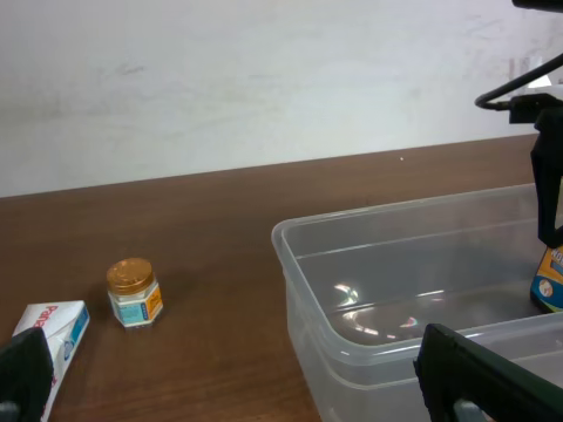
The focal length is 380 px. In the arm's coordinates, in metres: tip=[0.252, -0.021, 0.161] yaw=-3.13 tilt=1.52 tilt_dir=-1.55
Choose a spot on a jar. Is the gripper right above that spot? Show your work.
Jar: at (134, 292)
Where the gripper would land: below the image
Offset right in the image ≈ -0.095 m
Offset up in the image ≈ 0.178 m
Image right, in the arm's axes = (cos(yaw), sin(yaw)) = (cos(-3.13), sin(-3.13)) = (-1.000, -0.012)
Image up, in the arm's axes = (-sin(yaw), cos(yaw)) = (0.012, -1.000)
Move = offset right × image right + offset up × image up = -0.095 × (-1.000, -0.012) + 0.178 × (0.012, -1.000) = (0.097, -0.177) m
New position = tip + move = (0.252, -0.021) + (0.097, -0.177) = (0.349, -0.198) m
Distance to move = √(0.097² + (-0.177)²) = 0.202 m
Lined up (within 0.02 m)? 0.202 ≥ 0.02, so no
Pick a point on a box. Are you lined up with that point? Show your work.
Box: at (397, 267)
Where the gripper would land: below the image
Offset right in the image ≈ 0.127 m
Offset up in the image ≈ 0.194 m
Image right, in the arm's axes = (cos(yaw), sin(yaw)) = (cos(-3.13), sin(-3.13)) = (-1.000, -0.012)
Image up, in the arm's axes = (-sin(yaw), cos(yaw)) = (0.012, -1.000)
Move = offset right × image right + offset up × image up = 0.127 × (-1.000, -0.012) + 0.194 × (0.012, -1.000) = (-0.125, -0.196) m
New position = tip + move = (0.252, -0.021) + (-0.125, -0.196) = (0.127, -0.217) m
Distance to move = √((-0.125)² + (-0.196)²) = 0.232 m
Lined up (within 0.02 m)? 0.232 ≥ 0.02, so no
